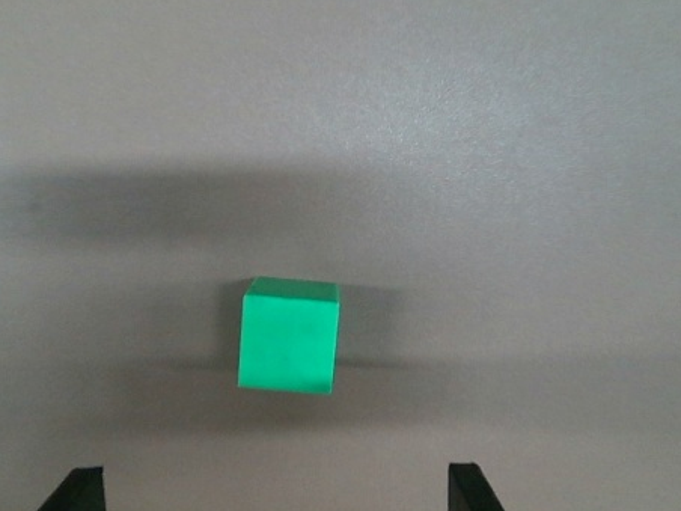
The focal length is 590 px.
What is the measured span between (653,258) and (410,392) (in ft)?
0.376

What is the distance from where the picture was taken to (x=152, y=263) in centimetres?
24.1

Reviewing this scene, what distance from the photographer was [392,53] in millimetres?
230

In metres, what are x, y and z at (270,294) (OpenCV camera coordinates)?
(-0.026, 0.015, 0.218)

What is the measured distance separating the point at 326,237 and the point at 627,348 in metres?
0.136

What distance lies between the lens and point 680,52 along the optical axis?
0.232 metres

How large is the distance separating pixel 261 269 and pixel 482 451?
125 mm

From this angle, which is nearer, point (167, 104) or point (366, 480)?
point (167, 104)

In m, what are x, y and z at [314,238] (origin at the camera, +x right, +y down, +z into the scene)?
(-0.011, -0.007, 0.241)

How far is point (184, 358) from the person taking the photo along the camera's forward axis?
24.8cm

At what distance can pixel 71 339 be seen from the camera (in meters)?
0.245

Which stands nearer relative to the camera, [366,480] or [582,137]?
[582,137]

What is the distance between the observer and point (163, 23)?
0.742 ft

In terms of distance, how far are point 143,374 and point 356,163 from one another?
0.420 feet

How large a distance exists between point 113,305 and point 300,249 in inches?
3.28

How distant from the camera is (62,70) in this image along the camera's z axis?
22.8 centimetres

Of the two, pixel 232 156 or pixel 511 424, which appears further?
pixel 511 424

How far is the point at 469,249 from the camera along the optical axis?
9.54 inches

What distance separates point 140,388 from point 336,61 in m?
0.160

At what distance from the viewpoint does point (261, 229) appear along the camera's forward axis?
0.787ft

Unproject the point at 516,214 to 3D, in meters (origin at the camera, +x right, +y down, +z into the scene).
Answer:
(0.071, -0.016, 0.240)
